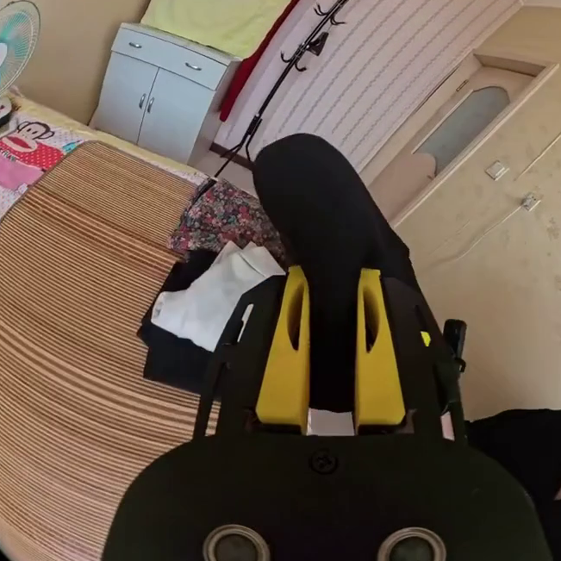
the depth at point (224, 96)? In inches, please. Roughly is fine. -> From the lens, point (224, 96) is about 66 inches away.
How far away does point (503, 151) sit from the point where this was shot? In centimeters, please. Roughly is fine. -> Point (503, 151) appears at a camera distance of 84 centimeters.
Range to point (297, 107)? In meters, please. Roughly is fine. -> The distance from the camera to point (297, 107) is 2.03 meters.
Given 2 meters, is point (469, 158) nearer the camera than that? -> yes
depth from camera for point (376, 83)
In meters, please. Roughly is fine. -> The depth of point (376, 83) is 1.72 meters.
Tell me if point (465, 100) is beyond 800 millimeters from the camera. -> yes
